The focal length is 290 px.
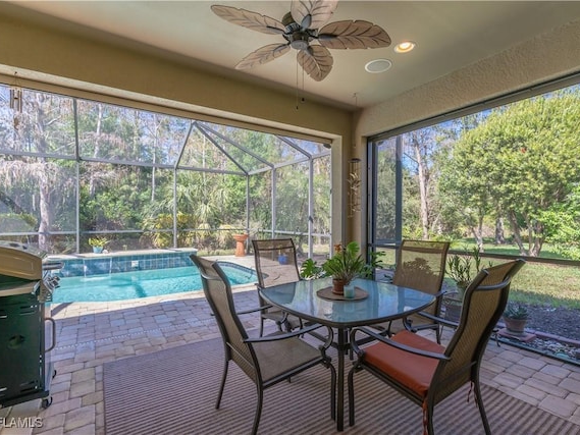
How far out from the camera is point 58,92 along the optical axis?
2883 mm

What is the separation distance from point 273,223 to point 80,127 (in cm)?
432

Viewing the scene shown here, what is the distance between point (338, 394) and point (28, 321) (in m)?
2.05

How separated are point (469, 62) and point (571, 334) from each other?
9.60 feet

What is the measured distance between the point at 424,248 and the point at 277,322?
1521mm

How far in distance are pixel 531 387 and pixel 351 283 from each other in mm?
1562

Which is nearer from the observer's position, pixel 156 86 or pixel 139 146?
pixel 156 86

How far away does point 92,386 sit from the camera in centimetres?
231

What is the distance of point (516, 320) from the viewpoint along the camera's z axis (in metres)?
2.97

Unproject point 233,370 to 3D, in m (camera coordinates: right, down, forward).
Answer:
(-0.48, 1.31, 2.53)

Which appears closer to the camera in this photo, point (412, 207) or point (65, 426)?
point (65, 426)

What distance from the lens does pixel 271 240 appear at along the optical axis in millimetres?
3085

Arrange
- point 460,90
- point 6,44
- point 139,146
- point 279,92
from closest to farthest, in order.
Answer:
point 6,44, point 460,90, point 279,92, point 139,146

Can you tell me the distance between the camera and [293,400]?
81.7 inches

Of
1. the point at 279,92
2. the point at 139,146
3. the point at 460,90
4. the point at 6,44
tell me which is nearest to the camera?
the point at 6,44

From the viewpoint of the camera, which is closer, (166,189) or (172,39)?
(172,39)

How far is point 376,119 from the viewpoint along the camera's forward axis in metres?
4.24

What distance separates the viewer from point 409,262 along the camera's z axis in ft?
9.25

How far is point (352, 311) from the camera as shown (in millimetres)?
1888

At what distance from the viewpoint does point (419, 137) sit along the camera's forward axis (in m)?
4.00

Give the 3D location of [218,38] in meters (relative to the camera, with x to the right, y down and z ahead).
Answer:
(-0.64, -1.63, 2.69)

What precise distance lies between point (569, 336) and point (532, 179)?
5.21ft

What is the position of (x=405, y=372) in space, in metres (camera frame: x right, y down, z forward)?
(0.62, 0.83, 1.56)
